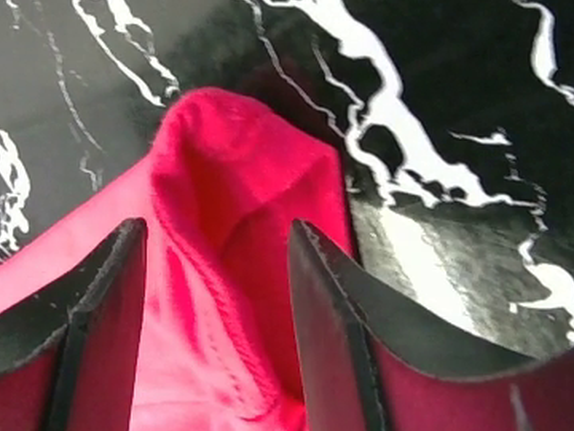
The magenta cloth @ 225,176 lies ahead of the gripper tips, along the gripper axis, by 15 millimeters.
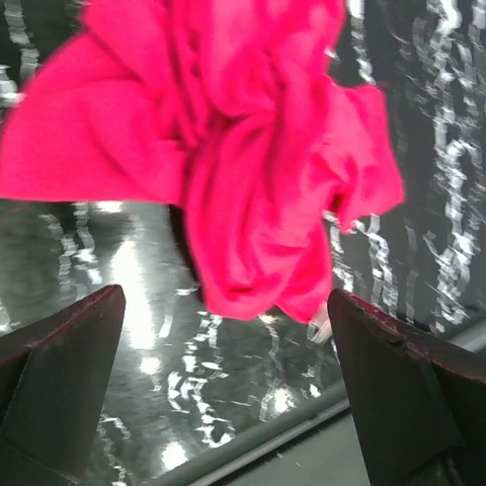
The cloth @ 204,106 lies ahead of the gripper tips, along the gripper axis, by 157 millimeters.
